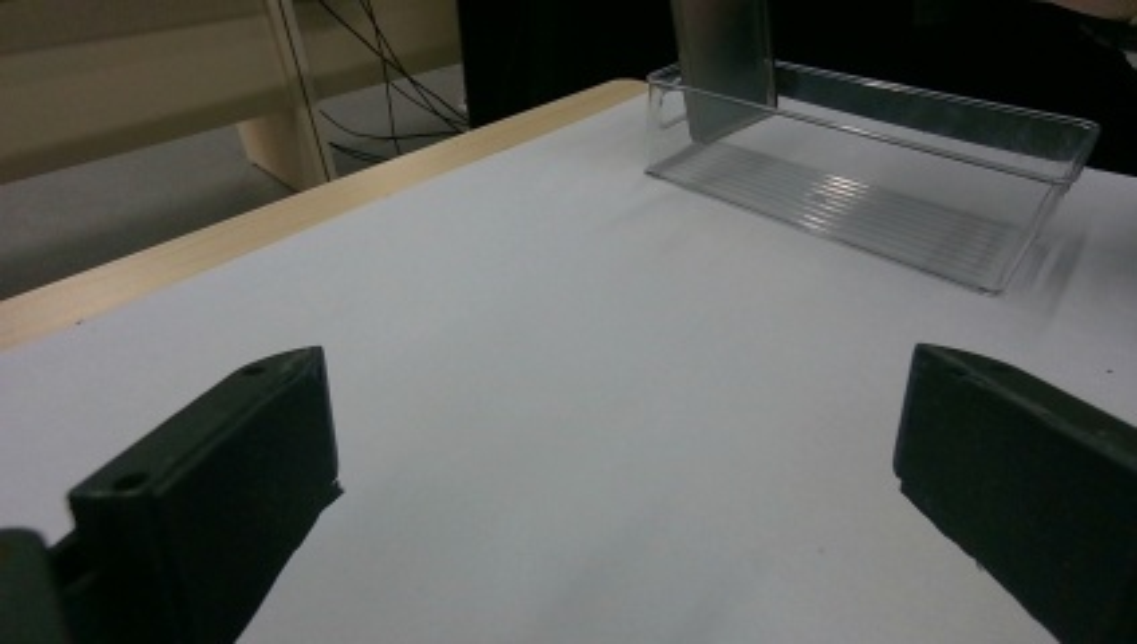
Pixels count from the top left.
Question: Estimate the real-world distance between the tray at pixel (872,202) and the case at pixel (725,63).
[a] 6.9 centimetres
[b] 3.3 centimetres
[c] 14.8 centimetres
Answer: c

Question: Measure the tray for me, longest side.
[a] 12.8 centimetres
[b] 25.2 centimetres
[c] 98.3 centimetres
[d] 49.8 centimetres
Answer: b

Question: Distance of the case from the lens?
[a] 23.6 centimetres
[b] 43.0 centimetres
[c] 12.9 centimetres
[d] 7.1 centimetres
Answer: b

